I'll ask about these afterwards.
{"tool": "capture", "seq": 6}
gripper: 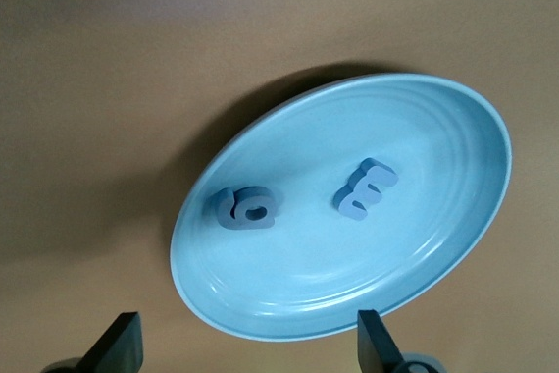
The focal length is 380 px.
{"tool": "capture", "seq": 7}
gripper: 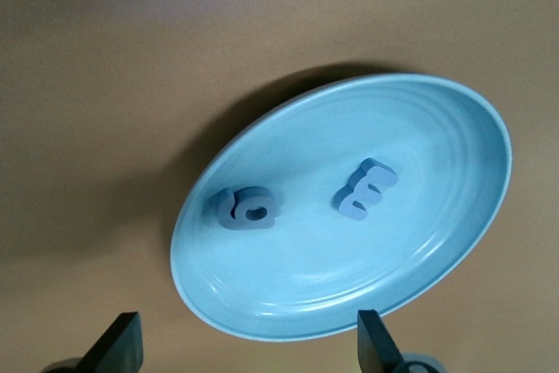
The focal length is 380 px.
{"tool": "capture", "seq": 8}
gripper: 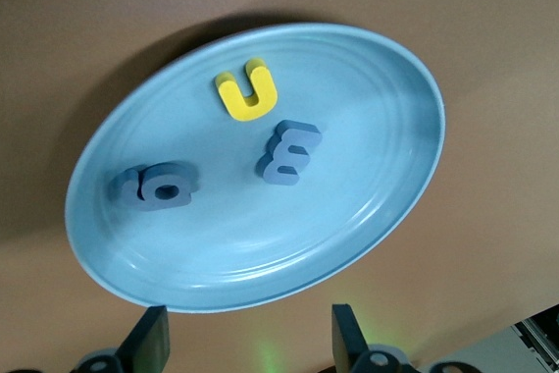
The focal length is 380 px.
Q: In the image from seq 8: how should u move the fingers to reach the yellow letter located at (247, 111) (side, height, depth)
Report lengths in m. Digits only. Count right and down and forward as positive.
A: [-0.001, -0.089, 0.013]
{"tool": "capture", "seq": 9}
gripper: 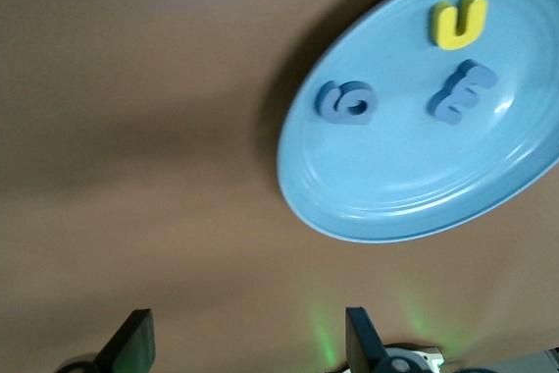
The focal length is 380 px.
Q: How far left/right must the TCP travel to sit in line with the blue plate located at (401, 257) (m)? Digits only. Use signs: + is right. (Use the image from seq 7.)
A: 0.099
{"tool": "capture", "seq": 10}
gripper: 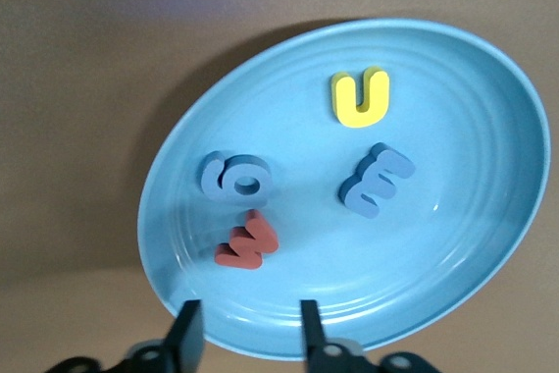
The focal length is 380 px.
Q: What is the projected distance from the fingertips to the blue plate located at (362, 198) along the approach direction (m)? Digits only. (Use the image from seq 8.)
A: 0.084
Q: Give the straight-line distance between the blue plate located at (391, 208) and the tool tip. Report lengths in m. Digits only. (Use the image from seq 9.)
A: 0.152
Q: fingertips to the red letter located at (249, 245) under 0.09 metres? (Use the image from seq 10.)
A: Yes.
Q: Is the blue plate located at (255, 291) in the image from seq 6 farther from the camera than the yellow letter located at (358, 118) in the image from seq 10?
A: Yes.
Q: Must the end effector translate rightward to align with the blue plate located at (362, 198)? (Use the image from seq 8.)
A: Yes.
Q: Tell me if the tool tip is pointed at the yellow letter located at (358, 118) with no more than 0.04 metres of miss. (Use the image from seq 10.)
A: No.
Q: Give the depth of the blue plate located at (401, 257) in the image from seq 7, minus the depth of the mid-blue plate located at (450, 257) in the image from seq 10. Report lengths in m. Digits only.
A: 0.042
